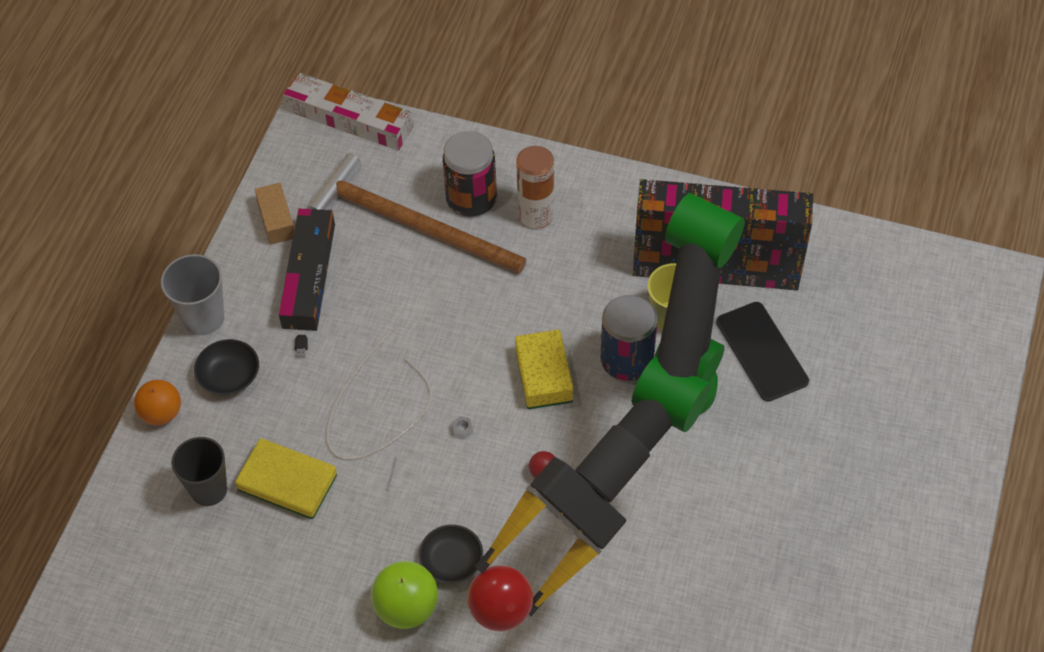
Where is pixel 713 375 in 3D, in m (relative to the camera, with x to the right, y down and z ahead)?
(0.254, 0.066, 2.296)

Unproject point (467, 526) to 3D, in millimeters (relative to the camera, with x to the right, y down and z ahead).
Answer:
(-71, 262, 2255)

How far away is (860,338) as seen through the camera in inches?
94.48

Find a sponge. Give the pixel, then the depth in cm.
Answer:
[544,369], 233.7 cm

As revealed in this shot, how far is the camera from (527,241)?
2499 millimetres

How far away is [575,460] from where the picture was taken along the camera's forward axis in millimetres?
2305

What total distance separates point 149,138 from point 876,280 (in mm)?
1740

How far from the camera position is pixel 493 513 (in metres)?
2.264

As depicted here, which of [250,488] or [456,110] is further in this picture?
[456,110]

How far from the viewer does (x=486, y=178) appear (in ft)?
8.063

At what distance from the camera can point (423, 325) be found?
7.954 ft

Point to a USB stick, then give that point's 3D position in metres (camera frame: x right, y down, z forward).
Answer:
(301, 345), at (-0.307, 0.028, 2.399)

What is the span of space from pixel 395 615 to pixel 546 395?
37.9 cm

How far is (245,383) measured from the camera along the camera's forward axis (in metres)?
2.368

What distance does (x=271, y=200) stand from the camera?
2505 millimetres

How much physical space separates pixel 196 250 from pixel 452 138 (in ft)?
3.685

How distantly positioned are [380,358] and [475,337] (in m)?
0.136

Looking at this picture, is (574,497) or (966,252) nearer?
(574,497)

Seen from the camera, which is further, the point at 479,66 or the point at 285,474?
the point at 479,66
